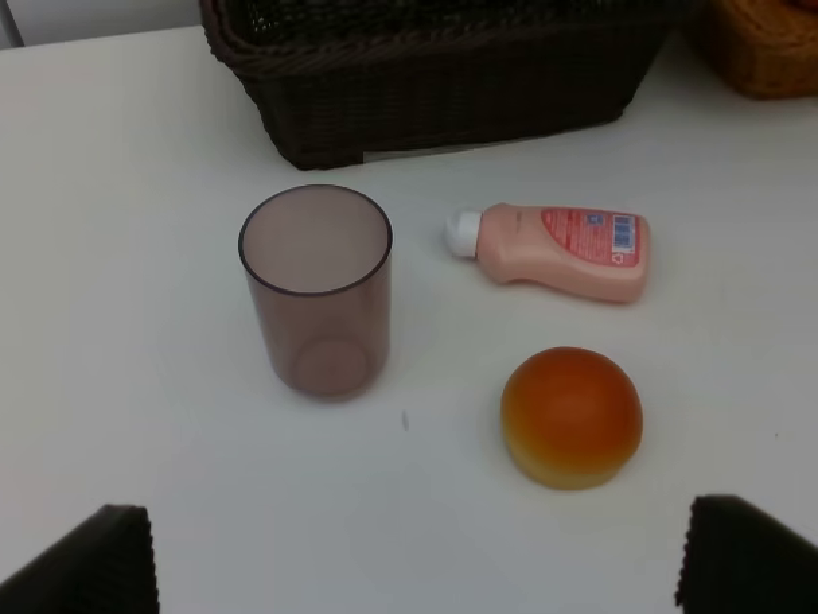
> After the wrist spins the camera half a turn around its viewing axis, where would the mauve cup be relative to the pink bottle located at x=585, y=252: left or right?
right
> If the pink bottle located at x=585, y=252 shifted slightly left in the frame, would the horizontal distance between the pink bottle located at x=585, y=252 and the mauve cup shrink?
yes
